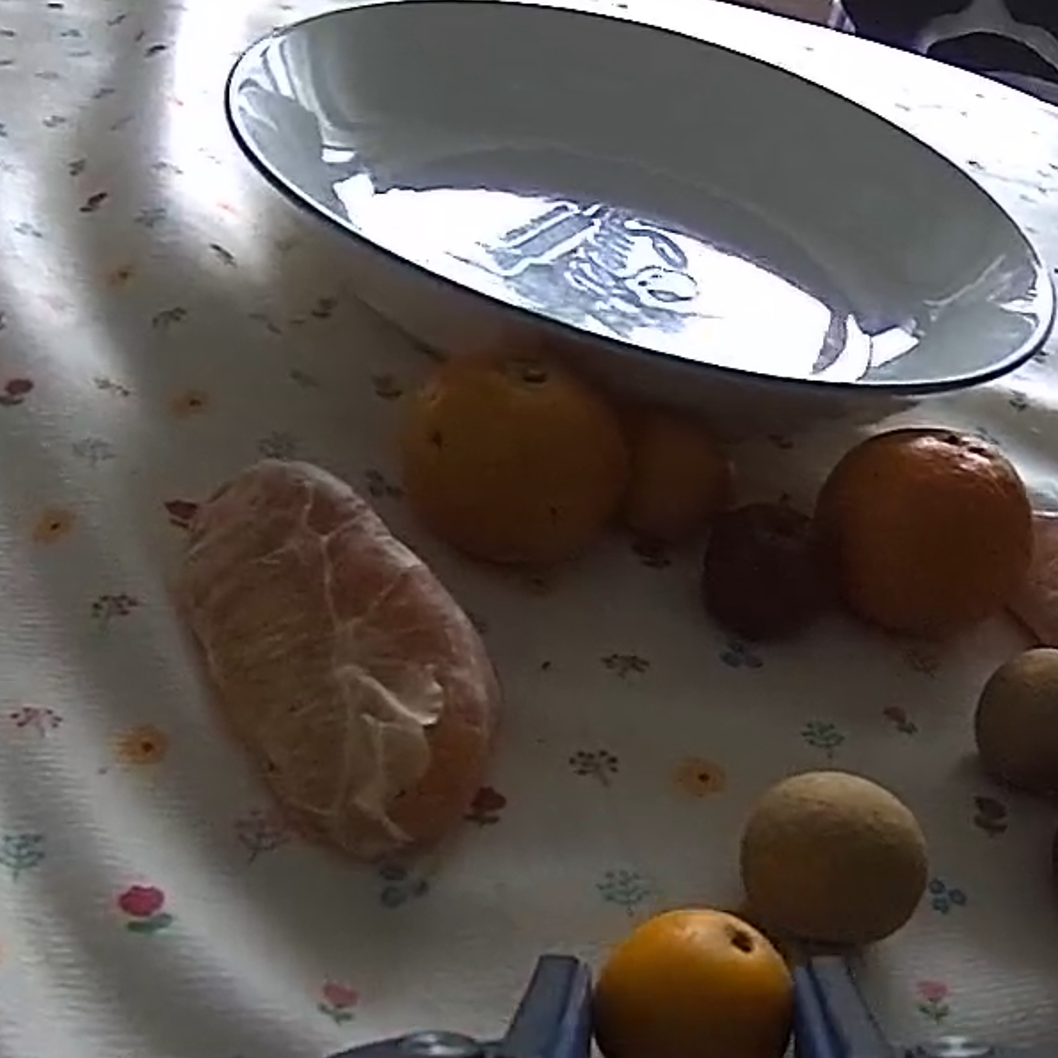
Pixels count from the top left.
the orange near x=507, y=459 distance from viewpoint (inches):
9
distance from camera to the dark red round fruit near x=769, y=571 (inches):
9
